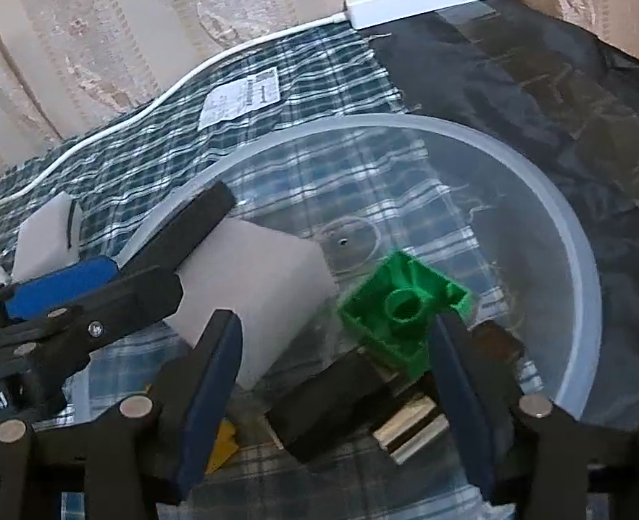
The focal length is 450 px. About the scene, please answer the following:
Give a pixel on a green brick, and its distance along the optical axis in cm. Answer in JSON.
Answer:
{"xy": [405, 306], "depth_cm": 14.6}

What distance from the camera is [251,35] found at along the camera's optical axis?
0.429 m

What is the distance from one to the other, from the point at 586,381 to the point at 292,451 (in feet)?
0.329

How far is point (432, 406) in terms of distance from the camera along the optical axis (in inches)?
5.59

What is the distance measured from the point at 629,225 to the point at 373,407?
141 mm

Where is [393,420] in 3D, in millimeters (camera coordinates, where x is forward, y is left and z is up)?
(145, -25, -55)

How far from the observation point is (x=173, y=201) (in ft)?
0.803

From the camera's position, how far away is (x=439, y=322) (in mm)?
107

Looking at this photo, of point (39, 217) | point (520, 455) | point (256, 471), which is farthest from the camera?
point (39, 217)

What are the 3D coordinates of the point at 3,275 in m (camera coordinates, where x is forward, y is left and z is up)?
(0.320, 0.275, -0.022)

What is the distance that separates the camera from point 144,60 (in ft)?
1.405

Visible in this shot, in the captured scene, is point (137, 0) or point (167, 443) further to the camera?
point (137, 0)

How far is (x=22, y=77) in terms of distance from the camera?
40.6 centimetres

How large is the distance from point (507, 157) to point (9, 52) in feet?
1.702

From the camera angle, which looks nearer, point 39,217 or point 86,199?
point 39,217

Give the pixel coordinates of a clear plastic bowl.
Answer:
(564, 219)

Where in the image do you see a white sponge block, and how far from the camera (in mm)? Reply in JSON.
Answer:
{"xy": [264, 284], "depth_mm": 171}

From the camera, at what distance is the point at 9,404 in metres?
0.092

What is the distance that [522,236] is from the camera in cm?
17.9

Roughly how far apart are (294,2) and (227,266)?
346 millimetres
